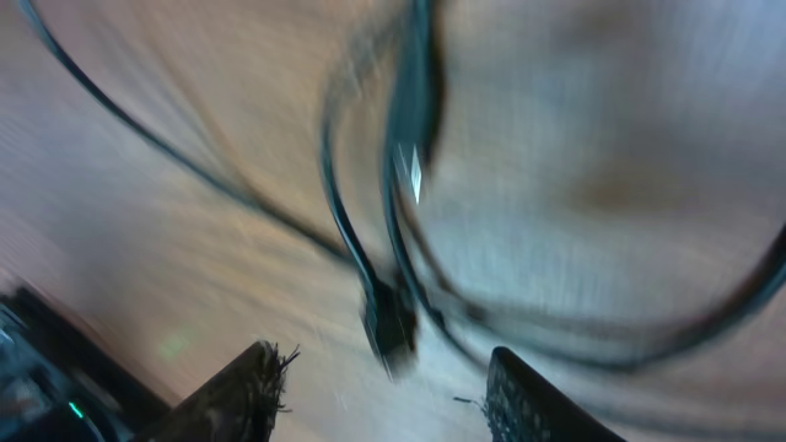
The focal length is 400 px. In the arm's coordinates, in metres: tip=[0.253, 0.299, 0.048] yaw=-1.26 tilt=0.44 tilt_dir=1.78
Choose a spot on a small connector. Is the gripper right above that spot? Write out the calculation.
Small connector: pixel (388, 317)
Where the gripper would land: (458, 262)
Error right in the image ≈ -0.027 m
Error up in the image ≈ -0.033 m
Image right, in the arm's axes = (cos(yaw), sin(yaw)) = (cos(-1.26), sin(-1.26)) = (0.306, -0.952)
Image up, in the arm's axes = (-sin(yaw), cos(yaw)) = (0.952, 0.306)
Move = error right × image right + error up × image up = -0.027 × (0.306, -0.952) + (-0.033) × (0.952, 0.306) = (-0.040, 0.016) m
Goal = tip + move = (0.253, 0.299) + (-0.040, 0.016) = (0.213, 0.315) m
Length of the move = √((-0.040)² + 0.016²) = 0.043 m
Lined up (within 0.02 m)? 0.043 ≥ 0.02, so no
